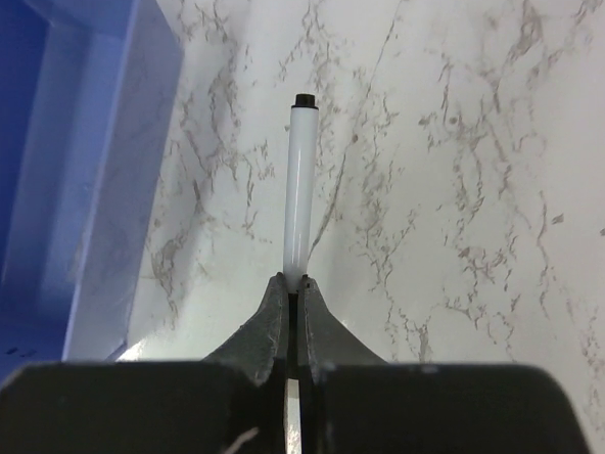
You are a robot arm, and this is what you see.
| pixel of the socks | not visible |
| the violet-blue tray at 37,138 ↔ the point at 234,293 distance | 13 cm |
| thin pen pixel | 298,179 |
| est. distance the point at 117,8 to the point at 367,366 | 19 cm |
